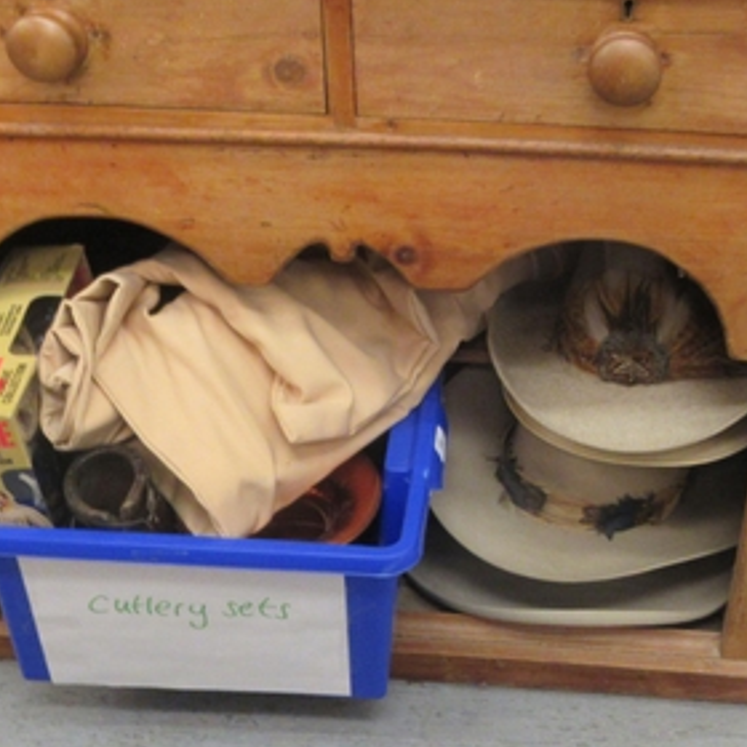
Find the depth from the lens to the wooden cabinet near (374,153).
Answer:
1282mm.
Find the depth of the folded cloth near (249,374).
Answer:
1364mm.
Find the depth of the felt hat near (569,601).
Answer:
1504mm.
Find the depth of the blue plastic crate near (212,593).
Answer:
1350mm.
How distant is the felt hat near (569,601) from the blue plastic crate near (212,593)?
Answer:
333mm.
